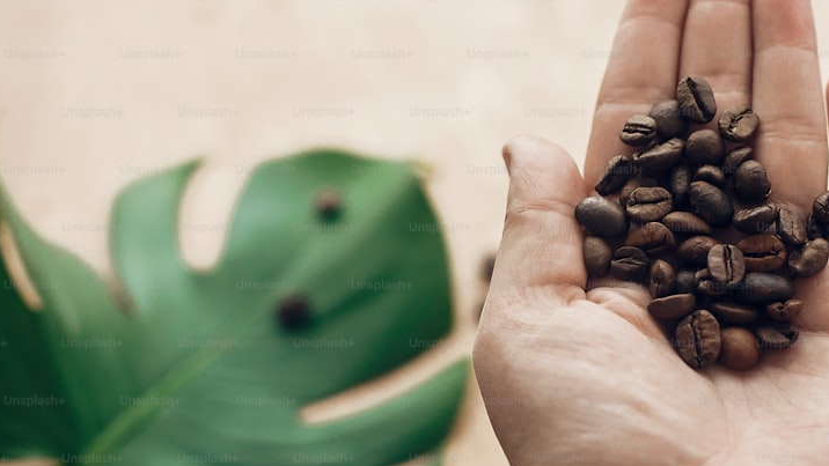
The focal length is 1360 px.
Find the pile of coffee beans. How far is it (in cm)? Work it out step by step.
Location: (711, 231)
Endpoints: (623, 125), (797, 338)
Span in pixels = sqrt((797 - 623)^2 + (338 - 125)^2) = 275 px
Physical span ≈ 5.3 cm
Depth = focal length * physical span / span in pixels = 1360 * 5.3 / 275 = 26.2 cm
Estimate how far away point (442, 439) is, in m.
0.312
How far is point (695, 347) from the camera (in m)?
0.250
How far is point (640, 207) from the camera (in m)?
0.265
